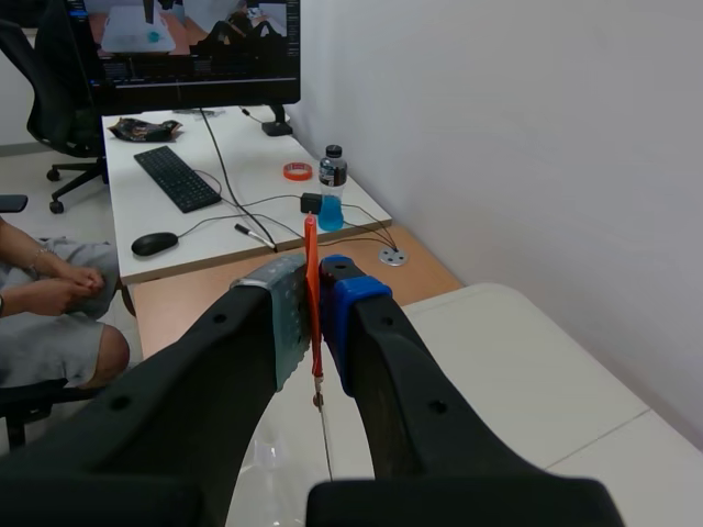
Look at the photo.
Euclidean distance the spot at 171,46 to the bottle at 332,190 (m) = 0.618
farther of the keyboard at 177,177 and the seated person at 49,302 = keyboard
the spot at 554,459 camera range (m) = 0.465
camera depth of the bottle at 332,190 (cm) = 108.1
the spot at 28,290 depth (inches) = 37.4
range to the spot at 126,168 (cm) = 131.3
